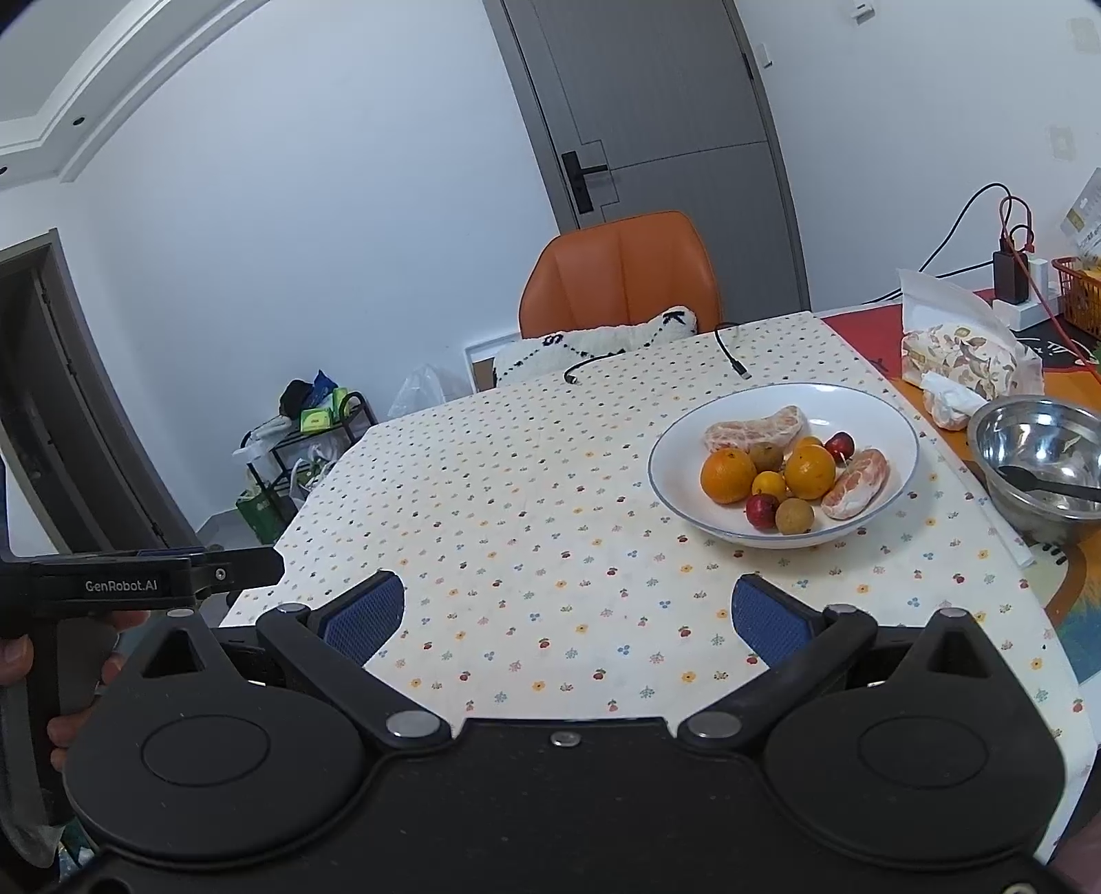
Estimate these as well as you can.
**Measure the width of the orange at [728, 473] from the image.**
Around 3.8 centimeters across.

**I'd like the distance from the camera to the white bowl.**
Roughly 39.6 centimeters from the viewpoint.

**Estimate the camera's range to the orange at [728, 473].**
35.7 centimeters, roughly.

